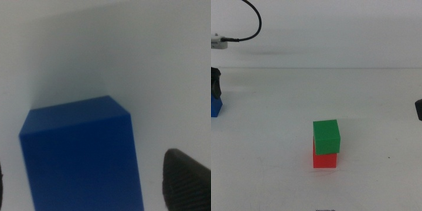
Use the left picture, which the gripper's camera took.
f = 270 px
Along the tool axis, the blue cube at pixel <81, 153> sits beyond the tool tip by 2.1 centimeters.
